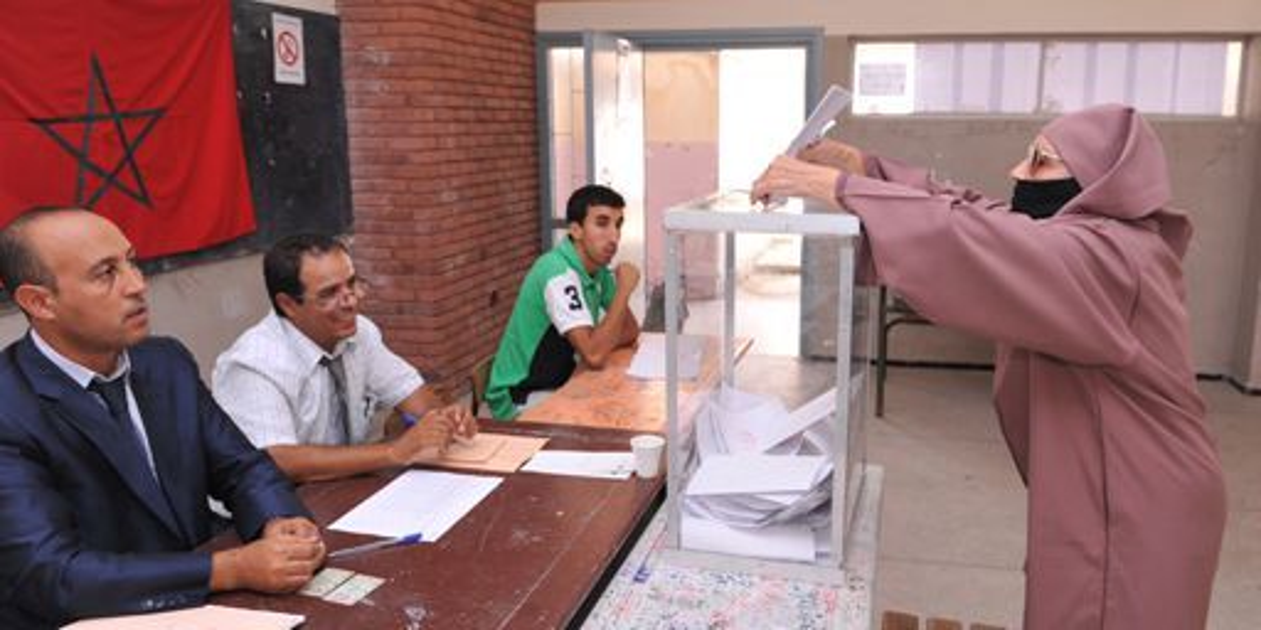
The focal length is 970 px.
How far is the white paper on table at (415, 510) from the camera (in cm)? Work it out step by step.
Edge pixels: (328, 528), (502, 478)
True span ≈ 34.9 cm
Span in pixels = sqrt((502 - 328)^2 + (528 - 478)^2) = 181 px
Distance = focal length * true span / span in pixels = 970 * 34.9 / 181 = 187.0 cm
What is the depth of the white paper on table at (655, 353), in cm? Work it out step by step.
Edge pixels: (632, 357), (702, 360)
True span ≈ 23.3 cm
Span in pixels = sqrt((702 - 632)^2 + (360 - 357)^2) = 70 px
Distance = focal length * true span / span in pixels = 970 * 23.3 / 70 = 322.9 cm
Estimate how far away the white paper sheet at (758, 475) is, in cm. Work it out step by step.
Edge pixels: (693, 475), (829, 471)
True span ≈ 23.6 cm
Span in pixels = sqrt((829 - 693)^2 + (475 - 471)^2) = 136 px
Distance = focal length * true span / span in pixels = 970 * 23.6 / 136 = 168.3 cm
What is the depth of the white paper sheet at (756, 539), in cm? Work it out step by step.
Edge pixels: (680, 533), (815, 544)
True span ≈ 23.2 cm
Span in pixels = sqrt((815 - 680)^2 + (544 - 533)^2) = 135 px
Distance = focal length * true span / span in pixels = 970 * 23.2 / 135 = 166.7 cm
